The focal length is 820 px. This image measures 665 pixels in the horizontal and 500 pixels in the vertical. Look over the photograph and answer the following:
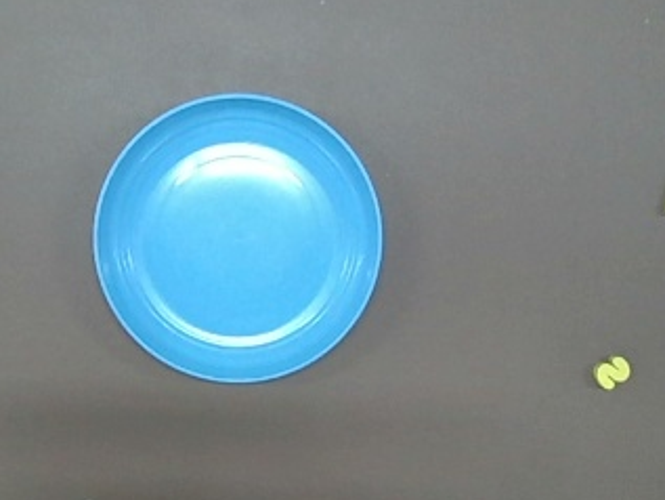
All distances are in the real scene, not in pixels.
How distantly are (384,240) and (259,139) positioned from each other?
11.5 cm

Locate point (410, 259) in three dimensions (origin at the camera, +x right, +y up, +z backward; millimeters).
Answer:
(54, -8, -597)

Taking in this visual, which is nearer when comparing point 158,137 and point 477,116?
point 158,137

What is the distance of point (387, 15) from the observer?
1.920ft

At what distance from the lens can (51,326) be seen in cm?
56.3

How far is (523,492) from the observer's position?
61.8cm

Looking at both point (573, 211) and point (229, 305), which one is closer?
point (229, 305)

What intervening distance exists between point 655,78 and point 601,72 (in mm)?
40

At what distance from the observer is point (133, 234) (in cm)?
55.6

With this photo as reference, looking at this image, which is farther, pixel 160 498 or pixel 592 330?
pixel 592 330

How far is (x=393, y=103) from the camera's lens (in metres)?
0.589

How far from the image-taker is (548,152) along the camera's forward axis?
60.7 cm

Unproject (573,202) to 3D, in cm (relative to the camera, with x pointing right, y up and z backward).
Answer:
(17.2, 3.3, -61.1)

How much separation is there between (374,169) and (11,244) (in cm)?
26.3

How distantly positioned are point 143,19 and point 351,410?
12.36 inches

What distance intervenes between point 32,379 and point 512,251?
36.0 centimetres

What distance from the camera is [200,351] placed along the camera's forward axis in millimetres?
566

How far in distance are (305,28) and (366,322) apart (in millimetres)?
212

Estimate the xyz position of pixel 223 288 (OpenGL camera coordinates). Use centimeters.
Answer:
(-7.8, -2.8, -57.2)

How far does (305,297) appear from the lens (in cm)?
57.9

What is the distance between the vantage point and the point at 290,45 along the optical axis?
0.577 m
